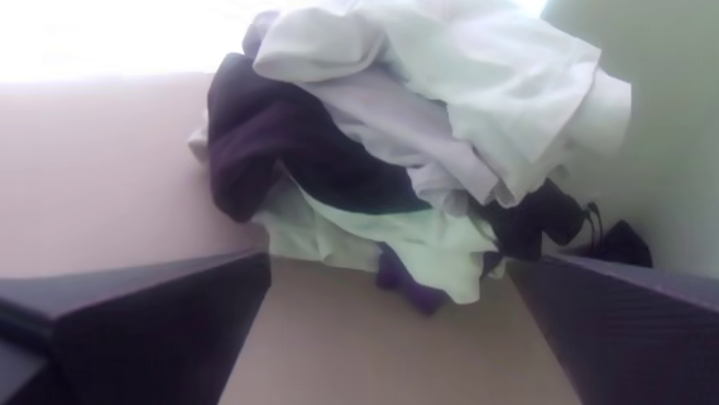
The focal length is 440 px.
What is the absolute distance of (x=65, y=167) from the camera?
357 mm

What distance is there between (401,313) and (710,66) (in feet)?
4.062

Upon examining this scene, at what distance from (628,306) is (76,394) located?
0.288 ft

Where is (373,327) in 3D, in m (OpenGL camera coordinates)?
(0.009, -0.094, -0.318)

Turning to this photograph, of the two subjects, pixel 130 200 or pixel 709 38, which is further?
pixel 709 38

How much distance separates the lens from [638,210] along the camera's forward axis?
1.449 metres

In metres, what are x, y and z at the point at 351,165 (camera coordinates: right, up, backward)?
(-0.005, 0.025, -0.290)

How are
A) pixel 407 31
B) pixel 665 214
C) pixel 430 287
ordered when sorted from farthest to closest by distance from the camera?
1. pixel 665 214
2. pixel 430 287
3. pixel 407 31

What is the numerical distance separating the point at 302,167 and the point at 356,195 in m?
0.043

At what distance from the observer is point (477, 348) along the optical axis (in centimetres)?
31.7

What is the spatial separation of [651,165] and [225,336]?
60.22 inches

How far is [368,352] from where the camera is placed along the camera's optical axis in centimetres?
30.2

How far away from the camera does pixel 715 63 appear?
913 mm

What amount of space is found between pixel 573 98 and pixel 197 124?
0.368m

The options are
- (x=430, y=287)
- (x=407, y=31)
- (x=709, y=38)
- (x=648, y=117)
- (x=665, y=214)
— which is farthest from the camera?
(x=665, y=214)

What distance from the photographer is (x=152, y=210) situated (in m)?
0.350

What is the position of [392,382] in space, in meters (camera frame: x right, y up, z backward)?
(0.020, -0.128, -0.288)

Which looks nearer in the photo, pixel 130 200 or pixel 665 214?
pixel 130 200

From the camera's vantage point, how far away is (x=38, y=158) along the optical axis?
1.158ft

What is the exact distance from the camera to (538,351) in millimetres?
321

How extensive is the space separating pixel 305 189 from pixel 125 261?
0.159m

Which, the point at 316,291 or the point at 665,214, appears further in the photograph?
the point at 665,214

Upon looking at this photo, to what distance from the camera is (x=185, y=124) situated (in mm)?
437
